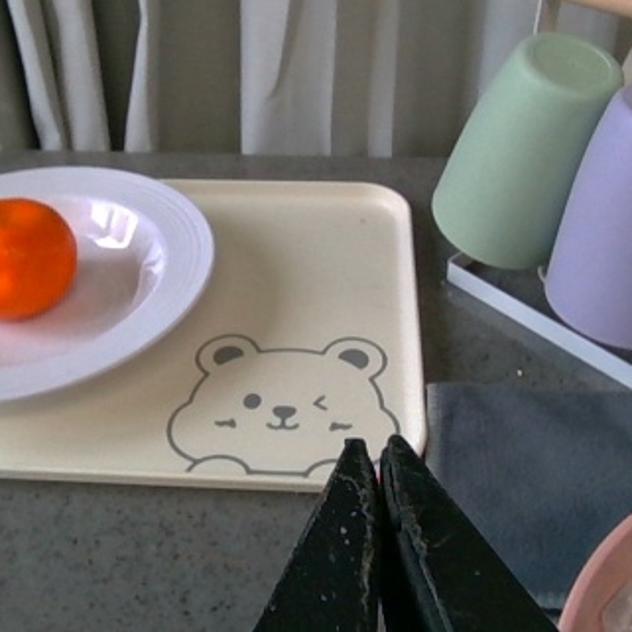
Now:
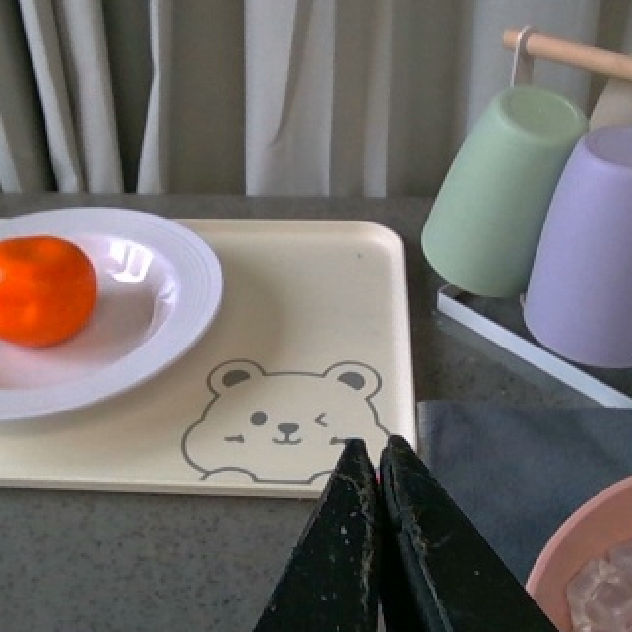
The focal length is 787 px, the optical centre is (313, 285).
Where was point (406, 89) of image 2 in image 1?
[415, 40]
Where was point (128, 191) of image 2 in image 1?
[115, 149]
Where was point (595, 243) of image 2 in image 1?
[631, 211]
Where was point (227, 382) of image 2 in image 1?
[218, 360]
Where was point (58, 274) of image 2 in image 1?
[32, 241]
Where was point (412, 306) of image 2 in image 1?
[420, 276]
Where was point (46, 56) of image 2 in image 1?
[23, 1]
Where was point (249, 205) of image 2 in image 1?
[244, 165]
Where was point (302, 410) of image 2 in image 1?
[299, 392]
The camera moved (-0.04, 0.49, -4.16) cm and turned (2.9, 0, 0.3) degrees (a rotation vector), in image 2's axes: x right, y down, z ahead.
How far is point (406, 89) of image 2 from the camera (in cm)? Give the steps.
Match in image 1: (415, 40)
Lens distortion: small
Corrected for the turn = (415, 40) rotated by (-2.9, 0, -0.3) degrees = (412, 83)
Disparity in x = 412 − 406 = 6 px, too small to triangulate
Depth ≈ 63.1 cm
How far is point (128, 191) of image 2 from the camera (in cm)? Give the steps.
Match in image 1: (115, 149)
Lens distortion: small
Corrected for the turn = (115, 149) rotated by (-2.9, 0, -0.3) degrees = (116, 191)
Disparity in x = 116 − 128 = -12 px
Pixels from centre = 116 − 313 = -197 px
Depth = (focal length × move right − pixels from centre × move ahead) ÷ disparity = (787 × (-0.04) − (-197) × (-4.16)) ÷ (-12) = (-31.48 − 819.52) ÷ (-12) = -851 ÷ (-12) = 70.9 cm
